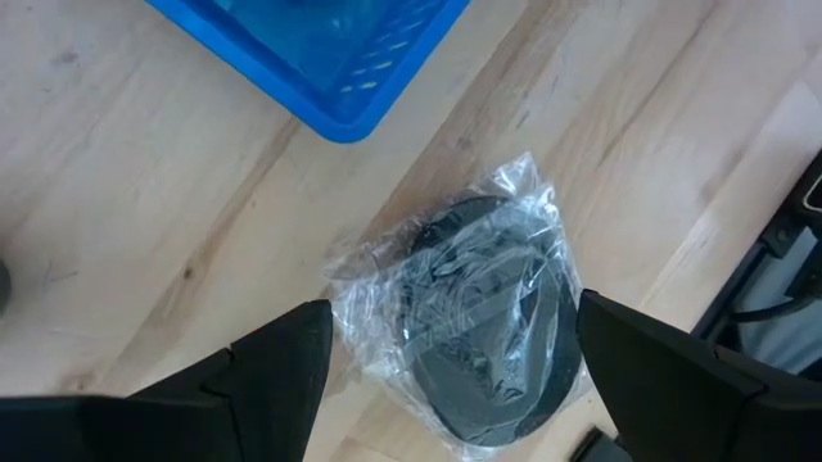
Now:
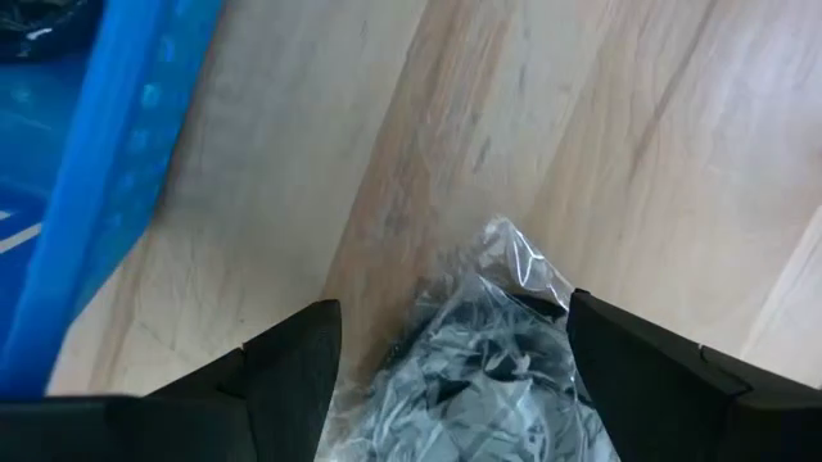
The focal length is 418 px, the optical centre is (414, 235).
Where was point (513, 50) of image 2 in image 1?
[555, 64]
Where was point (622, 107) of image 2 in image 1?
[604, 119]
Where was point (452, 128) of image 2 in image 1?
[511, 97]
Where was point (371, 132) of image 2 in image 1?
[467, 82]
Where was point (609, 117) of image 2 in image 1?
[596, 123]
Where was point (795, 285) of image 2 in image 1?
[675, 270]
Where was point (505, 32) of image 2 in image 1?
[553, 53]
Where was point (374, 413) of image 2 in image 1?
[413, 267]
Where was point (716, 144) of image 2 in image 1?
[648, 161]
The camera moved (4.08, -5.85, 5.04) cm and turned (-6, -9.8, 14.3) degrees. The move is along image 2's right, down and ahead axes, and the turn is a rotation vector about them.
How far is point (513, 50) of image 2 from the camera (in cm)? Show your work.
Same point in image 1: (555, 64)
Lens distortion: small
With the camera's turn undone = (555, 64) rotated by (6, 9.8, -14.3) degrees = (590, -47)
Parallax in y = -47 - 50 = -97 px
Pixels from centre = -47 - 235 = -282 px
Depth = (focal length * move down - pixels from centre * move ahead) / parallax = (418 * (-5.85) - (-282) * 5.04) / (-97) = (-2445.3 - (-1421.28)) / (-97) = -1024.02 / (-97) = 10.6 cm
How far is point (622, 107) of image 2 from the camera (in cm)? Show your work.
Same point in image 1: (604, 119)
Lens distortion: small
With the camera's turn undone = (604, 119) rotated by (6, 9.8, -14.3) degrees = (662, -3)
Parallax in y = -3 - 107 = -110 px
Pixels from centre = -3 - 235 = -238 px
Depth = (focal length * move down - pixels from centre * move ahead) / parallax = (418 * (-5.85) - (-238) * 5.04) / (-110) = (-2445.3 - (-1199.52)) / (-110) = -1245.78 / (-110) = 11.3 cm
